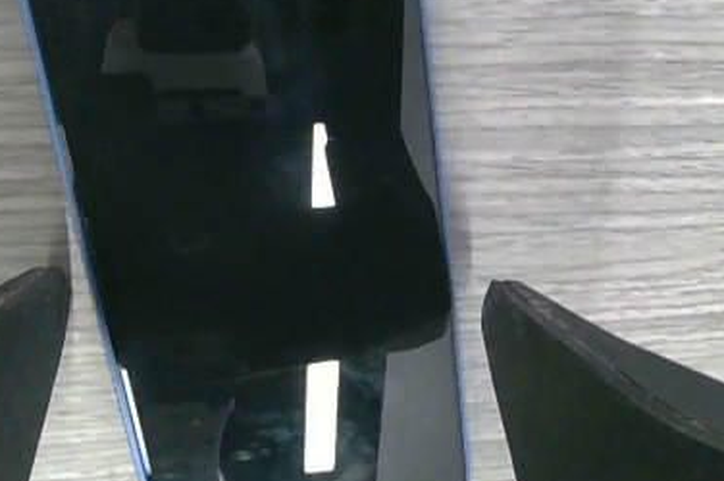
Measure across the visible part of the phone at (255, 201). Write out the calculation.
Real span ≈ 7.3 cm
Endpoints: (75, 228), (437, 175)
Span in pixels = √((437 - 75)² + (228 - 175)²) = 366 px
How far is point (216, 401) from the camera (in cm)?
16.2
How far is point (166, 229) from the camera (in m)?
0.149
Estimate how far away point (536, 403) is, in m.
0.117
